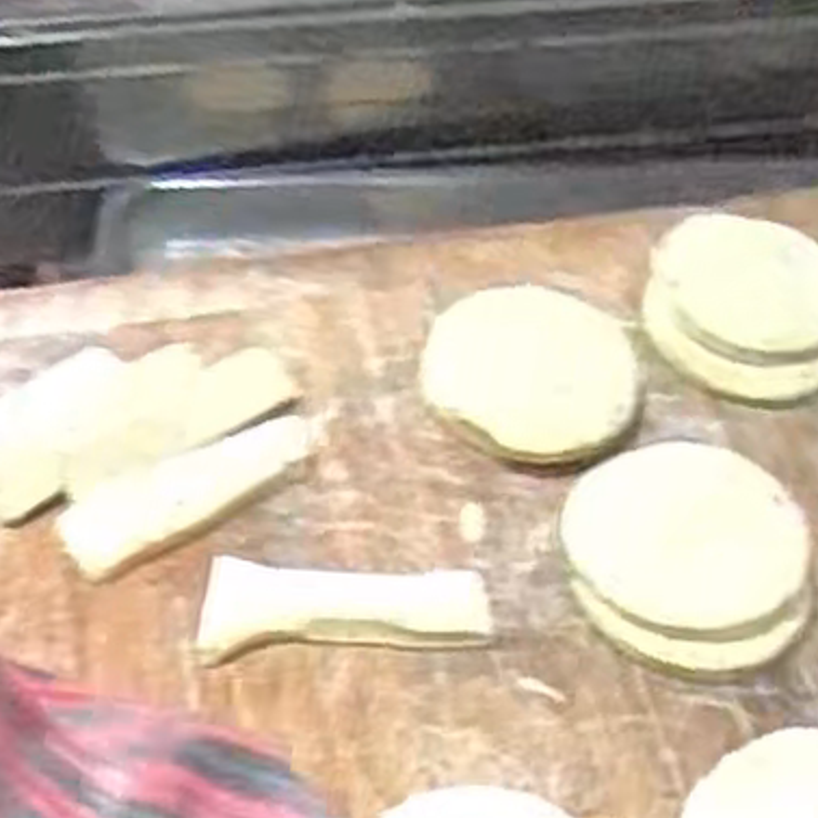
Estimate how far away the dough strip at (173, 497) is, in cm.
51.8
